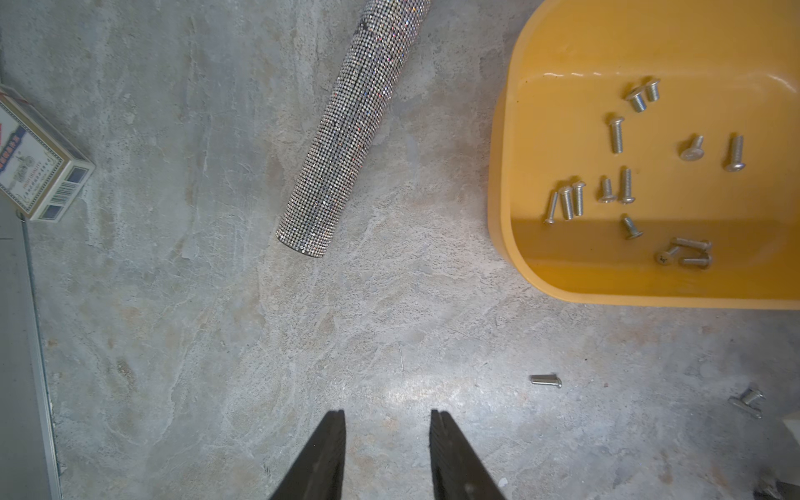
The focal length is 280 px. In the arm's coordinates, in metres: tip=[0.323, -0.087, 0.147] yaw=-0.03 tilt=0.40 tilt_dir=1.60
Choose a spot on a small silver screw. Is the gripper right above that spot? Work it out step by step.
Small silver screw: at (609, 196)
Where the gripper would land: (395, 311)
Error right in the image ≈ 0.161 m
Error up in the image ≈ 0.085 m
Image right, in the arm's axes = (cos(yaw), sin(yaw)) = (cos(-0.03), sin(-0.03)) = (1.000, -0.030)
Image up, in the arm's axes = (-sin(yaw), cos(yaw)) = (0.030, 1.000)
Move = error right × image right + error up × image up = 0.161 × (1.000, -0.030) + 0.085 × (0.030, 1.000) = (0.164, 0.080) m
Goal = tip + move = (0.323, -0.087) + (0.164, 0.080) = (0.487, -0.007) m
Distance to move = √(0.164² + 0.080²) = 0.182 m
Lined up (within 0.02 m)? 0.182 ≥ 0.02, so no
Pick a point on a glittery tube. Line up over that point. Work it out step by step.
Glittery tube: at (390, 21)
Where the gripper would land: (395, 311)
Error right in the image ≈ -0.002 m
Error up in the image ≈ 0.183 m
Image right, in the arm's axes = (cos(yaw), sin(yaw)) = (cos(-0.03), sin(-0.03)) = (1.000, -0.030)
Image up, in the arm's axes = (-sin(yaw), cos(yaw)) = (0.030, 1.000)
Move = error right × image right + error up × image up = -0.002 × (1.000, -0.030) + 0.183 × (0.030, 1.000) = (0.003, 0.183) m
Goal = tip + move = (0.323, -0.087) + (0.003, 0.183) = (0.326, 0.096) m
Distance to move = √(0.003² + 0.183²) = 0.183 m
Lined up to begin with (within 0.02 m)? 0.183 ≥ 0.02, so no
